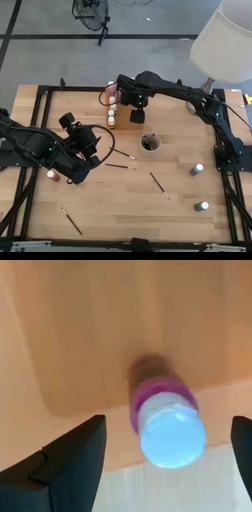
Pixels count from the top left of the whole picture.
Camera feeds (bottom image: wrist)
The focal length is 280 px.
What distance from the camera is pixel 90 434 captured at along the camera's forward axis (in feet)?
0.285

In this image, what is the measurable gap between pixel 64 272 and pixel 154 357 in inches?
3.33

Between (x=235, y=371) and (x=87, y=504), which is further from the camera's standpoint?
(x=235, y=371)

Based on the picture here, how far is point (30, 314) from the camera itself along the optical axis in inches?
7.63

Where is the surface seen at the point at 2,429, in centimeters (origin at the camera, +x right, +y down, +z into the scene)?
(-9.3, 3.3, 21.8)

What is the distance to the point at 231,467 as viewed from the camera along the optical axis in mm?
230

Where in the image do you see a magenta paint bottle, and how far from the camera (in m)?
(167, 424), 0.107 m

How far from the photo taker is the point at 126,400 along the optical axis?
0.212 meters

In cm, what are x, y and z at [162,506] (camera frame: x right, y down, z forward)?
(3.3, 10.5, 24.0)

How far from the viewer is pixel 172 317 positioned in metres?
0.194

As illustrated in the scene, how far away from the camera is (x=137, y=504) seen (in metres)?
0.239

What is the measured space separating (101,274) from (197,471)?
0.567ft

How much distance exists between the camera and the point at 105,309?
193 mm

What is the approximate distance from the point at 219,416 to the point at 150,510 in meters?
0.102

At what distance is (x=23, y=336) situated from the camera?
0.198 metres

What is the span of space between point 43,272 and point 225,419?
0.172m

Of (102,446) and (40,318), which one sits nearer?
(102,446)
